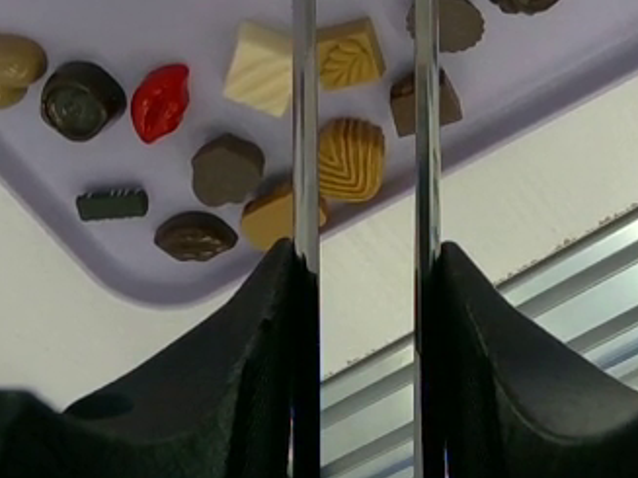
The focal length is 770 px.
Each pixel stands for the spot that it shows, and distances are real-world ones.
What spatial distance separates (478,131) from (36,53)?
6.46 inches

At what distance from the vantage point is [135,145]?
0.985 ft

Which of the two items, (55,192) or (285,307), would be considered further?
(55,192)

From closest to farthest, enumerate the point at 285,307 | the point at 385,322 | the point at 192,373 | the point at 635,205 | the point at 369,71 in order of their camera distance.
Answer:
1. the point at 192,373
2. the point at 285,307
3. the point at 369,71
4. the point at 635,205
5. the point at 385,322

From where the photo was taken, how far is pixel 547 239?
0.310m

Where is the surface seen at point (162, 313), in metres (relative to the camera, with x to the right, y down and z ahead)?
(-0.068, 0.032, 0.349)

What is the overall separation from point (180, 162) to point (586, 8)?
0.533ft

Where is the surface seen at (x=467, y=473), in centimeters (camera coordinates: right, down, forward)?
(1.7, 2.7, 9.0)

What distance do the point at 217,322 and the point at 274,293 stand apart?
0.013m

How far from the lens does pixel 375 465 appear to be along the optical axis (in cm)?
38.8

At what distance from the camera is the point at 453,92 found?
0.265m

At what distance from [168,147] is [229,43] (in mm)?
50

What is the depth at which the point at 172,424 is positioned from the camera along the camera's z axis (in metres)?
0.068

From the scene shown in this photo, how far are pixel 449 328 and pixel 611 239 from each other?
21.9cm

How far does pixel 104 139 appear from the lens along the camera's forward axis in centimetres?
30.0

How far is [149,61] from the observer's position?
0.281 metres

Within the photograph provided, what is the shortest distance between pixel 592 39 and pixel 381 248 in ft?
0.388

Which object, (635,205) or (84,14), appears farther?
(635,205)

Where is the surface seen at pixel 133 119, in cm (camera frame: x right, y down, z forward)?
(-6.7, -4.4, 28.4)

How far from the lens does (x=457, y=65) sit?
270mm

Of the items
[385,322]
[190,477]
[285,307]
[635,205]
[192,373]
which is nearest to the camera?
[190,477]

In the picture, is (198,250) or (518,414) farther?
(198,250)

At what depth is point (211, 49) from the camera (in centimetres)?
27.6
